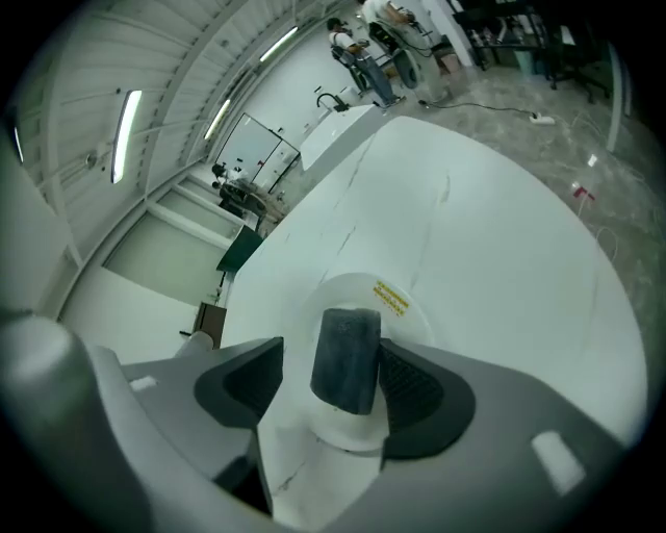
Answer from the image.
Operator: Distance of the spot at pixel [260, 133] from the lens?
Robot: Its depth is about 2492mm.
Operator: the depth at the small yellow label? Not visible? Then just say "missing".
Robot: It's roughly 120mm from the lens.
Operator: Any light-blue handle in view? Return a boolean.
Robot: false
